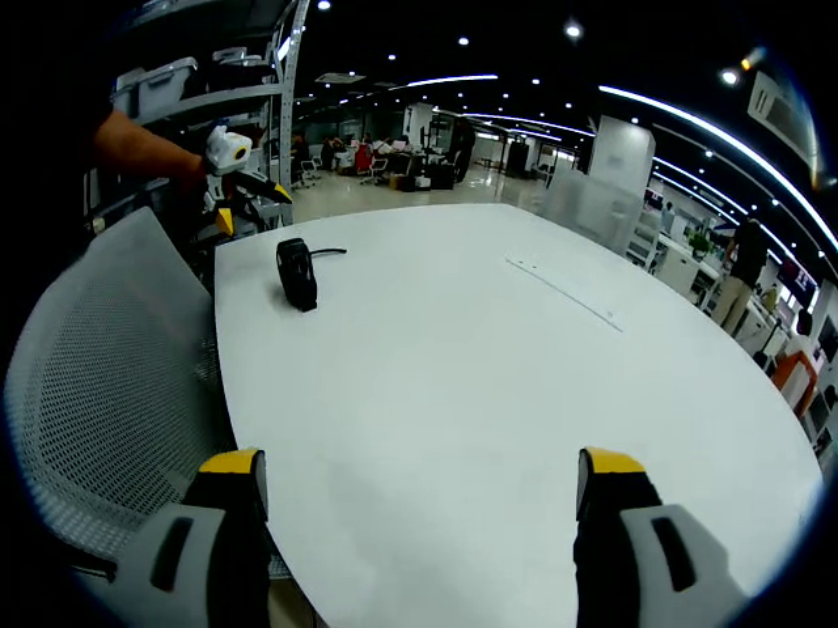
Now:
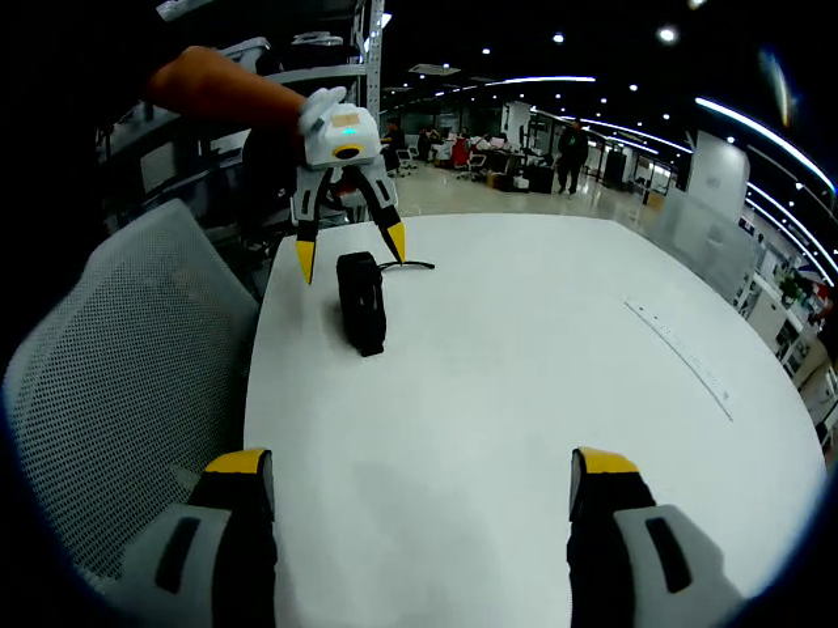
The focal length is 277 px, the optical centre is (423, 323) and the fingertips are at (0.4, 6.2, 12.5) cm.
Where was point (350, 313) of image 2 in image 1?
[288, 282]
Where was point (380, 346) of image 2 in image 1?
[315, 303]
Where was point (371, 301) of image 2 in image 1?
[305, 271]
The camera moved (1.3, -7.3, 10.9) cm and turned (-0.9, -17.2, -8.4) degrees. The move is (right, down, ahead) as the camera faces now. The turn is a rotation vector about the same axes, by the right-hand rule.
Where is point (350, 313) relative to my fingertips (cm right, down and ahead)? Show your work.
Same point in image 1: (288, 282)
Lens distortion: too large to triangulate
Estimated depth ≈ 27.9 cm
Right of the camera ≈ -7.6 cm
Down from the camera ≈ -1.0 cm
From the fingertips = (right, down, depth) − fingertips = (-7.6, -1.0, 27.9) − (0.4, 6.2, 12.5) = (-8.0, -7.2, 15.4) cm
Between the fingers? no
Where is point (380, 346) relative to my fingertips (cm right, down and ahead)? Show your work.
Same point in image 1: (315, 303)
Lens distortion: small
Without the rotation = (315, 303) rotated by (0.9, 17.2, 8.4) degrees = (407, 291)
Disparity in y = 291 − 346 = -55 px
Pixels from centre = 291 − 323 = -32 px
Depth = (focal length × move down − pixels from centre × move ahead) ÷ disparity = (277 × (-7.3) − (-32) × 10.9) ÷ (-55) = (-2022.1 − (-348.8)) ÷ (-55) = -1673.3 ÷ (-55) = 30.4 cm
Right of the camera = (x − centre x) × depth ÷ focal length = (380 − 423) × 30.4 ÷ 277 = -4.7 cm
Down from the camera = (y − centre y) × depth ÷ focal length = (346 − 323) × 30.4 ÷ 277 = 2.5 cm
From the fingertips = (right, down, depth) − fingertips = (-4.7, 2.5, 30.4) − (0.4, 6.2, 12.5) = (-5.1, -3.7, 17.9) cm
Between the fingers? no
